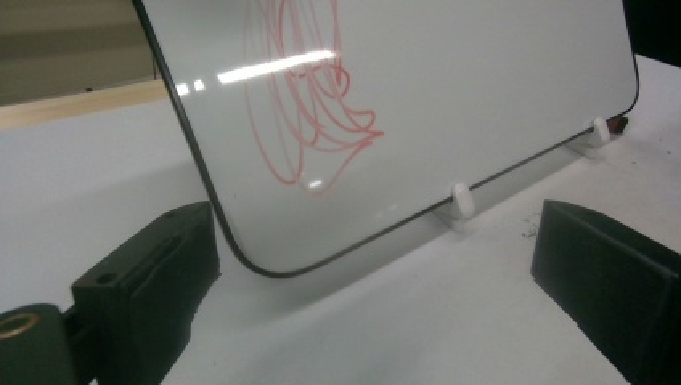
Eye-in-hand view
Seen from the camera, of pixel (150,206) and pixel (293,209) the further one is pixel (150,206).
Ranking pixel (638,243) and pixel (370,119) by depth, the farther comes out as pixel (370,119).
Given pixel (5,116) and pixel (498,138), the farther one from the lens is pixel (5,116).
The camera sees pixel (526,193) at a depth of 27.2 centimeters.
